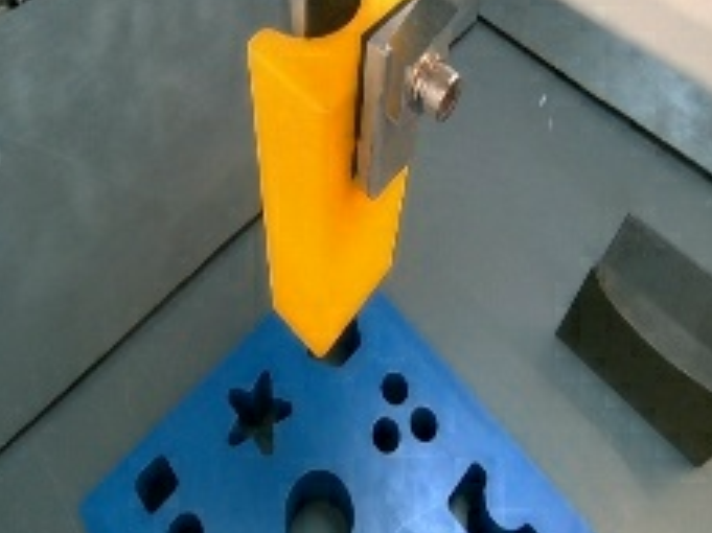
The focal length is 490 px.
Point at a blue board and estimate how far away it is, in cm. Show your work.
Position in the image: (437, 522)
Edge pixels: (117, 464), (534, 464)
Span in the image = 534 - 117 = 417 px
Actual span ≈ 27.0 cm
Depth = focal length * actual span / span in the image = 490 * 27.0 / 417 = 31.7 cm
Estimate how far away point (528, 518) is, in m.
0.30
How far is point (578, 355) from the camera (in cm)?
40.3
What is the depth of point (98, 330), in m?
0.39
